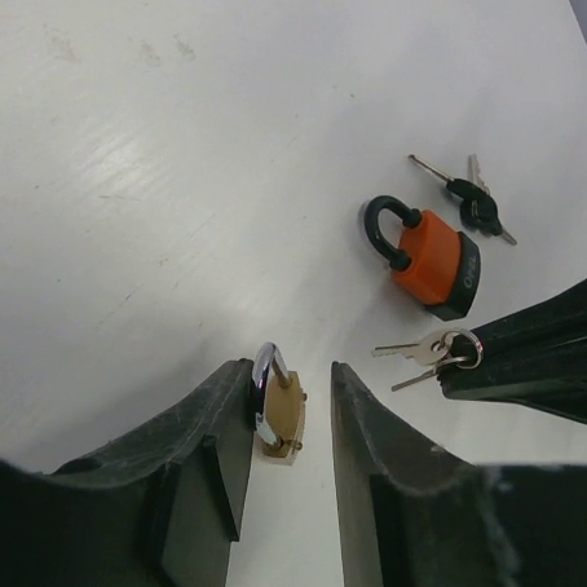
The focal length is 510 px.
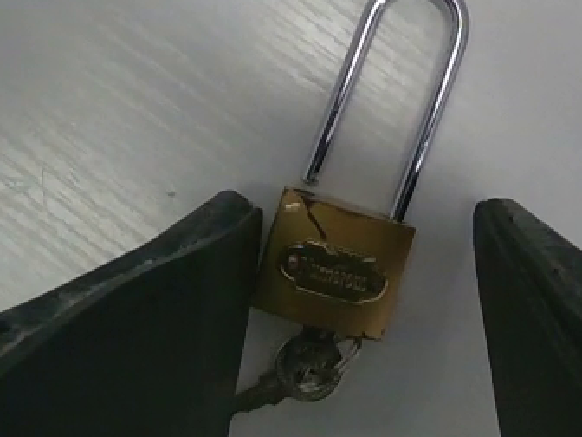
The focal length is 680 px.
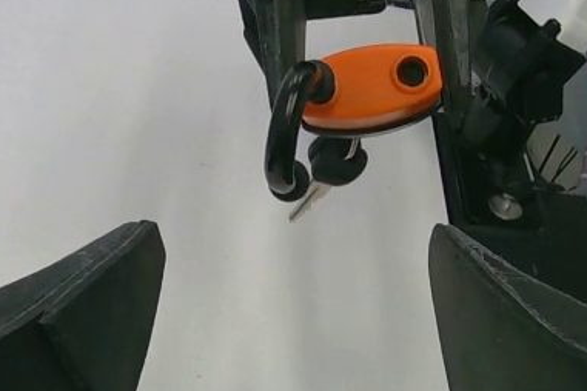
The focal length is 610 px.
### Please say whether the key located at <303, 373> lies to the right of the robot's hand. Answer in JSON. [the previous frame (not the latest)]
{"result": false}

